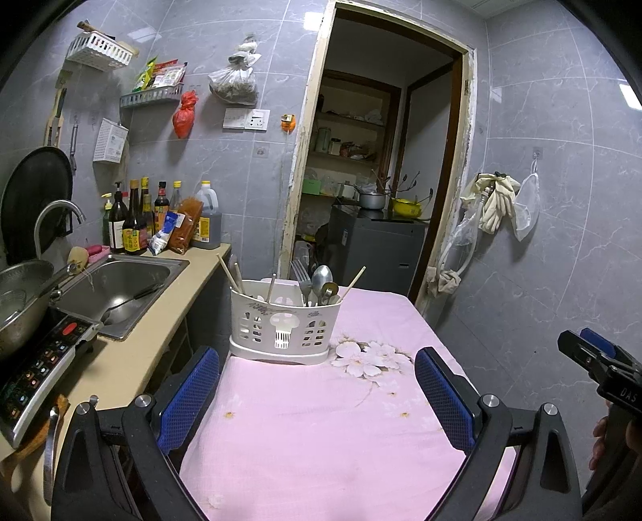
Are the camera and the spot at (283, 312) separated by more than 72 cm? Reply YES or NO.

NO

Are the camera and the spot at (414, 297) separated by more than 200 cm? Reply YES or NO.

NO

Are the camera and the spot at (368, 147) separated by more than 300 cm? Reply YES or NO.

NO

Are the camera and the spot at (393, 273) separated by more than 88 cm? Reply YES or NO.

YES

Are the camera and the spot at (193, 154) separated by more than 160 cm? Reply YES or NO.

NO

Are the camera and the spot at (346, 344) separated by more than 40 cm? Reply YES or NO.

YES

